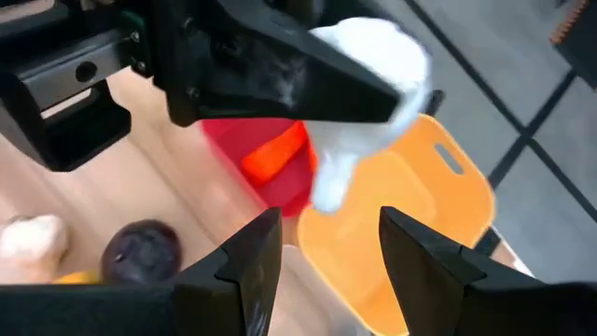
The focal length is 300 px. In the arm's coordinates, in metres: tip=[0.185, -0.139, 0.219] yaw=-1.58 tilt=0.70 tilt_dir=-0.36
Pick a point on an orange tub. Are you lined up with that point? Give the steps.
Orange tub: pixel (437, 203)
Going straight down, the gripper lands at: (251, 247)
Offset right in the image ≈ 0.223 m
Offset up in the image ≈ 0.056 m
Image right, in the arm's axes = (cos(yaw), sin(yaw)) = (cos(-1.58), sin(-1.58)) = (-0.009, -1.000)
Image up, in the arm's axes = (-sin(yaw), cos(yaw)) = (1.000, -0.009)
Move = offset right * image right + offset up * image up = 0.223 * (-0.009, -1.000) + 0.056 * (1.000, -0.009) = (0.054, -0.224) m
Goal = tip + move = (0.185, -0.139) + (0.054, -0.224) = (0.239, -0.363) m
Distance to move = sqrt(0.054^2 + (-0.224)^2) = 0.230 m
Lined up (within 0.02 m)? 0.230 >= 0.02, so no
